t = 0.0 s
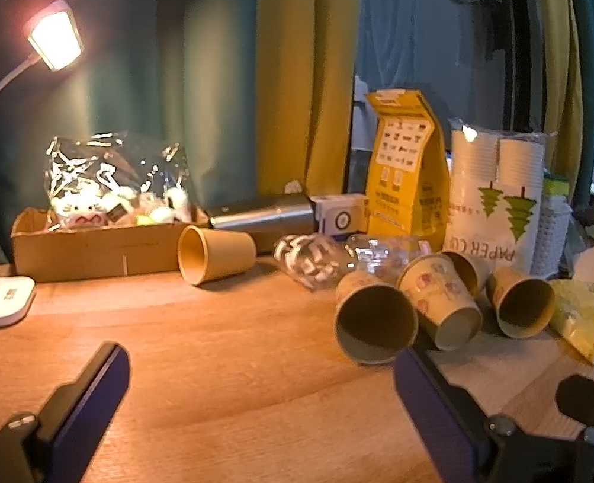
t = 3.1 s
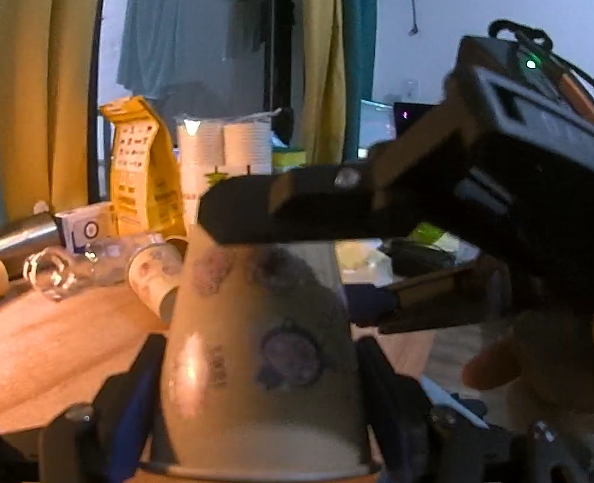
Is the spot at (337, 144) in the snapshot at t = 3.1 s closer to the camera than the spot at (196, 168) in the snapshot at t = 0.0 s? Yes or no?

No.

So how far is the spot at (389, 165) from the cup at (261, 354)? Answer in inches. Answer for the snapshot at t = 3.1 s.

2.0

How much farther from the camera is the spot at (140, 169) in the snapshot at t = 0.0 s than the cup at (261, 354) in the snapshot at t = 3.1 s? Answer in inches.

14.7

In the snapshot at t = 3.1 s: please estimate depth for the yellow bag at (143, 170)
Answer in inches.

20.3

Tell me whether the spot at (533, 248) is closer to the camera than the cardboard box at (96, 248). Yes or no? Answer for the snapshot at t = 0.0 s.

No.

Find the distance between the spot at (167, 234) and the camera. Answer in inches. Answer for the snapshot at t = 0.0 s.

16.9

